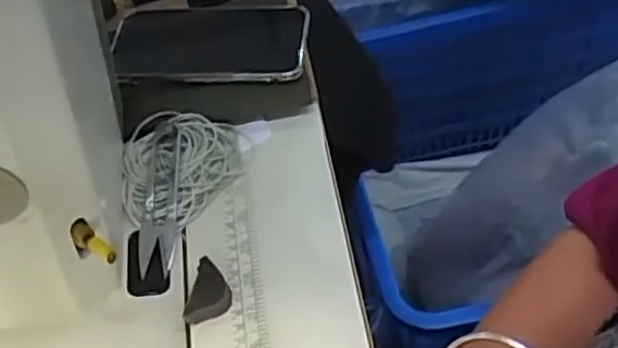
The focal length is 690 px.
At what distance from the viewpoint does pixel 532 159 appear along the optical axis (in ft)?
2.70

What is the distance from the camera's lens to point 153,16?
1.951 ft

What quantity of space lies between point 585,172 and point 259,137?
37.4cm

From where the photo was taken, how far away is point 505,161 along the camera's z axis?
32.75 inches

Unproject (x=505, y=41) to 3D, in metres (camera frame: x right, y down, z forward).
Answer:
(0.255, -0.171, 0.911)

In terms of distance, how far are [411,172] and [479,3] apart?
0.29m

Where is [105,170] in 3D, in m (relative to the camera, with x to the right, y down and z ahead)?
(-0.154, -0.003, 0.516)

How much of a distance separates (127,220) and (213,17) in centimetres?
20.0

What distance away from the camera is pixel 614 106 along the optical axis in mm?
780

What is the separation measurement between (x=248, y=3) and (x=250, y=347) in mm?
301

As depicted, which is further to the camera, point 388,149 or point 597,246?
point 388,149

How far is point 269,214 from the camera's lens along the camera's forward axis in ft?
1.60

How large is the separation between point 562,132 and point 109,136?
0.54 meters

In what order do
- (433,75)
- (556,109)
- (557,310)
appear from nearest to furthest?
1. (557,310)
2. (556,109)
3. (433,75)

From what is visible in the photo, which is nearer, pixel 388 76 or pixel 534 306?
pixel 534 306

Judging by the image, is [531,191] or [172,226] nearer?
[172,226]

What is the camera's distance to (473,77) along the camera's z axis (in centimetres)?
95.1

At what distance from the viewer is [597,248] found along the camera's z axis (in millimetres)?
403

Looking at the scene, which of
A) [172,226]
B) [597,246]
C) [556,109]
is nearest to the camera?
[597,246]

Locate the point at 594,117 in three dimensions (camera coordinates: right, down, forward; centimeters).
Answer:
(32.3, -6.3, 79.7)

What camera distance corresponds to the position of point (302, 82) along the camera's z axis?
1.768 feet

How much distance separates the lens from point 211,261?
1.509ft

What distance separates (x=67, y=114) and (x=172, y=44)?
0.925 ft
